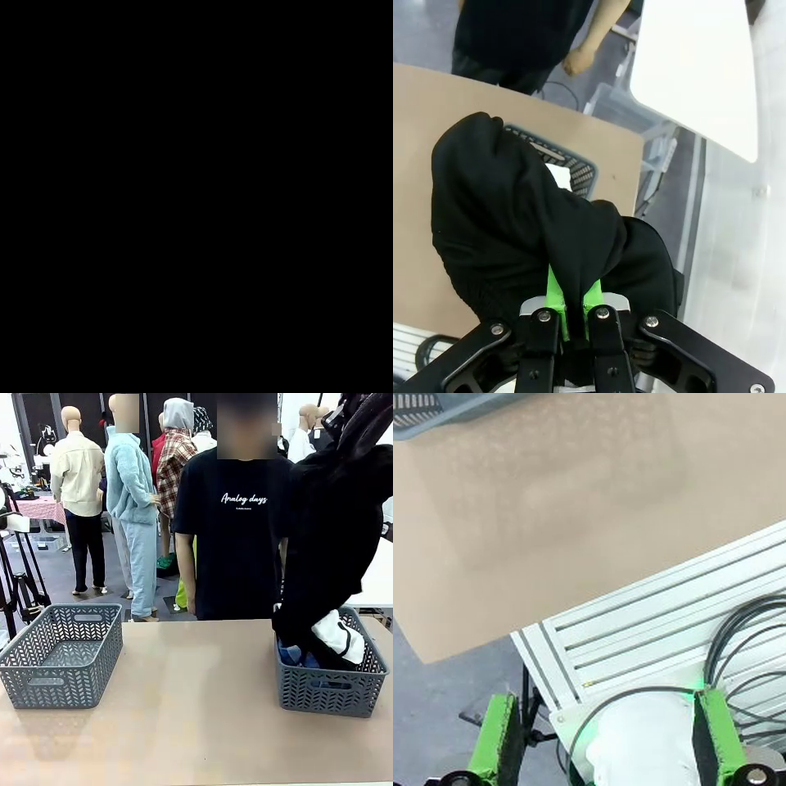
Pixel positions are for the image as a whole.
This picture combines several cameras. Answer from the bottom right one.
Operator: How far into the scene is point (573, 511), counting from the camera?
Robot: roughly 17.5 in
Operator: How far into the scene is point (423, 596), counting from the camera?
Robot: roughly 18.9 in
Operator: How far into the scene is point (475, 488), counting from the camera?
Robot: roughly 17.5 in
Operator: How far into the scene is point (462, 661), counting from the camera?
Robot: roughly 59.3 in
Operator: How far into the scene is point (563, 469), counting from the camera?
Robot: roughly 17.1 in
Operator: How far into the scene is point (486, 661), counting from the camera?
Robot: roughly 59.1 in
